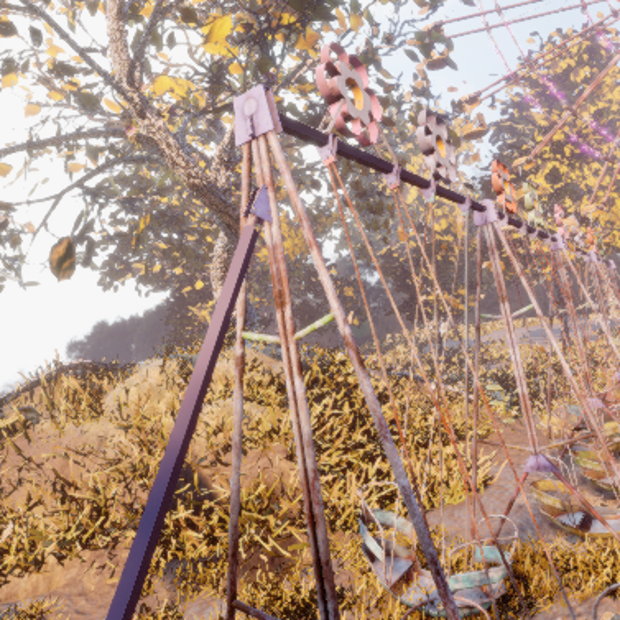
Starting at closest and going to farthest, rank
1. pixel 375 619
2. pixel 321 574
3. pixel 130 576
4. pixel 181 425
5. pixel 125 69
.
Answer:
1. pixel 130 576
2. pixel 181 425
3. pixel 321 574
4. pixel 375 619
5. pixel 125 69

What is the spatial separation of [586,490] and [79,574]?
38.5ft

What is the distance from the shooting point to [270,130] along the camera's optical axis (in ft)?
13.9

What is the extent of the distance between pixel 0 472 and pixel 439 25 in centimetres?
3418

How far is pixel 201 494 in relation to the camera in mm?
12432

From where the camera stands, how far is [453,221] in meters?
77.4

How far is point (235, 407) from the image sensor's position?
4540mm

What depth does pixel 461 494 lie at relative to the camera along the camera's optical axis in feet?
42.1

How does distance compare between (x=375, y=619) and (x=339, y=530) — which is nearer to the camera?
(x=375, y=619)

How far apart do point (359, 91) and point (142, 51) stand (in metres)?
14.5

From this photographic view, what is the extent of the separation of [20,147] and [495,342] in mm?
47235

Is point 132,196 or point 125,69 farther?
point 132,196

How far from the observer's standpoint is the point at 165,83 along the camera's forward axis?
22.9 metres

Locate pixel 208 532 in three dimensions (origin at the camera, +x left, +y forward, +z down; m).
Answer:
(2.11, 11.68, 4.64)

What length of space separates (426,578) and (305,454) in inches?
228

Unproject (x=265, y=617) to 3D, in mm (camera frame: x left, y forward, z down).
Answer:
(332, 4394, 2414)

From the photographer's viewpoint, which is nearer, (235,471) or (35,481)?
(235,471)

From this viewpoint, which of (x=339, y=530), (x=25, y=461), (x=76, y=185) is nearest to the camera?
(x=339, y=530)

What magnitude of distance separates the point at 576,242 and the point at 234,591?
640 inches

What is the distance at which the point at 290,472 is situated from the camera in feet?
41.1

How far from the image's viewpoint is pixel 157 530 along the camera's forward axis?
2996 mm

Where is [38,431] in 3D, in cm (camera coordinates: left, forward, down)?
(758, 1567, 334)

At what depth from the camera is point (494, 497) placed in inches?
506
